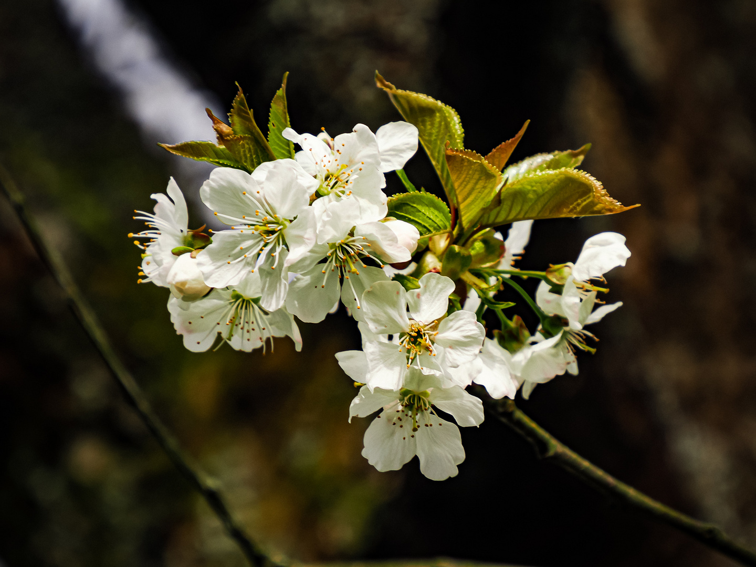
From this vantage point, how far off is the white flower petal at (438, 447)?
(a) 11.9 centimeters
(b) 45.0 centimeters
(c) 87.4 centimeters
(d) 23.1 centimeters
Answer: a
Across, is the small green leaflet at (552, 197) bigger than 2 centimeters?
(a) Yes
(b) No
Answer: b
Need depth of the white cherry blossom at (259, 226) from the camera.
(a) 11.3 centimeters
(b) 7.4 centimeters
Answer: a
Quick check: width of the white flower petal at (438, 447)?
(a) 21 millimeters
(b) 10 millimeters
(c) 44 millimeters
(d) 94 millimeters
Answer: b
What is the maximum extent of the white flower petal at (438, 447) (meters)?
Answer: 0.014 meters.
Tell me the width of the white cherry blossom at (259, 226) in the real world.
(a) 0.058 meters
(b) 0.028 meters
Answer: b
